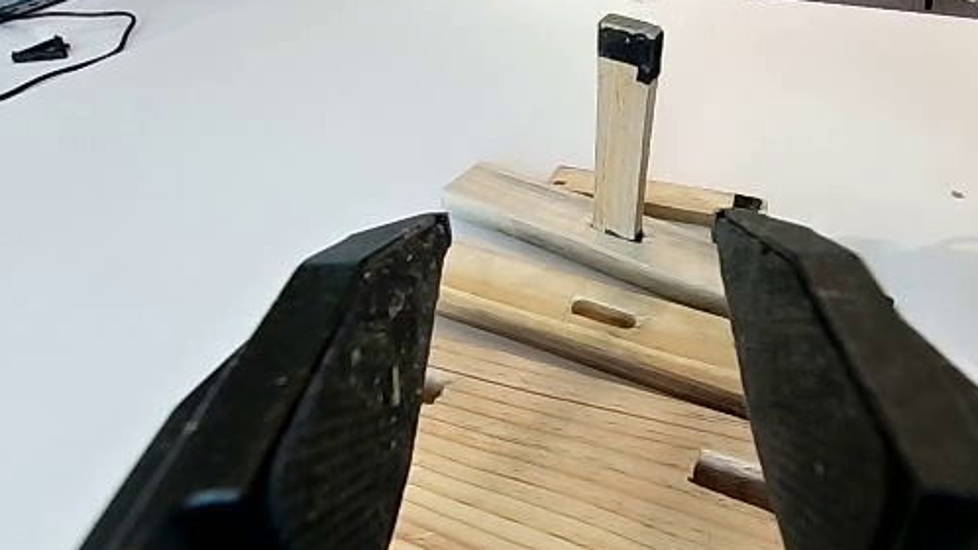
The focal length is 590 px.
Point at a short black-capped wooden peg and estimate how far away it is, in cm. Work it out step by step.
Pixel: (625, 132)
Edge pixels: (625, 238), (630, 18)
Size in pixels = sqrt((630 - 625)^2 + (238 - 18)^2) = 220 px
Real size ≈ 10.9 cm
Distance = focal length * real size / size in pixels = 590 * 10.9 / 220 = 29.2 cm
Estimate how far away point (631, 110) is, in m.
0.272
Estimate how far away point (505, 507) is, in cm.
20.5
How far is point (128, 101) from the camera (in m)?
0.472
